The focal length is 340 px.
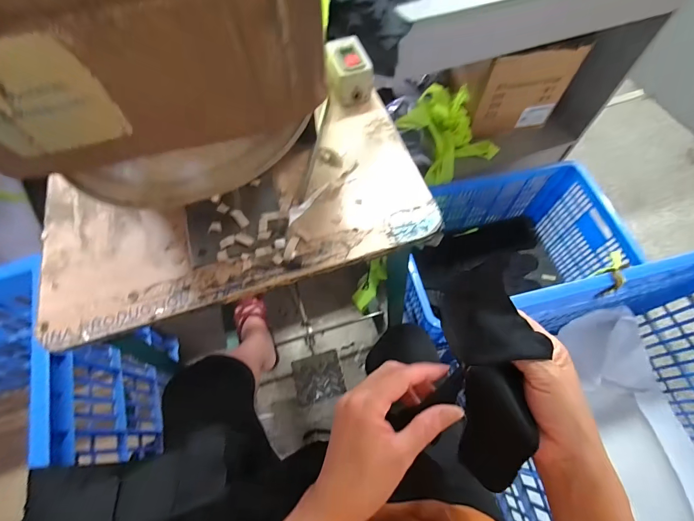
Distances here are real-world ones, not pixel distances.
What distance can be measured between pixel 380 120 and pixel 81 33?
1.279ft

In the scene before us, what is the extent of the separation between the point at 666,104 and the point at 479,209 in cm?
106.0

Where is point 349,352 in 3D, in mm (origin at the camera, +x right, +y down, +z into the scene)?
(9, 289, 1064)

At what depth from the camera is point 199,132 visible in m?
0.213

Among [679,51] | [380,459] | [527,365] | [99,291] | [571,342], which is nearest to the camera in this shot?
[380,459]

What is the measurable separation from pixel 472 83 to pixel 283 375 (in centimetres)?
105.7

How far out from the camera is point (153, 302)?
383 millimetres

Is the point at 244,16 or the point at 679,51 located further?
the point at 679,51

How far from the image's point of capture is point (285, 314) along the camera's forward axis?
44.65 inches

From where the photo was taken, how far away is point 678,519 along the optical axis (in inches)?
32.53

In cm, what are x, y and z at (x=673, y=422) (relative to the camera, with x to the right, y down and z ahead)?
(85.2, 42.2, 88.0)

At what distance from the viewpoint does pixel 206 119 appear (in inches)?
8.18

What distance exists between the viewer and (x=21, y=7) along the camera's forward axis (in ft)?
0.479

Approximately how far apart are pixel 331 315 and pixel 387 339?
0.492m

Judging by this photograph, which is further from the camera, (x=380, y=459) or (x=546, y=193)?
(x=546, y=193)

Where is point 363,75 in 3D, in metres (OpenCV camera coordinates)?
(0.024, -0.261, 0.477)

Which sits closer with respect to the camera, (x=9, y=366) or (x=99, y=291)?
(x=99, y=291)

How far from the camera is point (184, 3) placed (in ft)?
0.524

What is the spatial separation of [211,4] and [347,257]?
277 mm

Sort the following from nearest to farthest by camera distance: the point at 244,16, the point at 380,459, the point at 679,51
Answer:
the point at 244,16 < the point at 380,459 < the point at 679,51

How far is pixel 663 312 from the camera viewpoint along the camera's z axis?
2.897 ft

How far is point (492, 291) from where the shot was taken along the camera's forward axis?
0.999ft

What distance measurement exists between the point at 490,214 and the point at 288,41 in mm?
1104
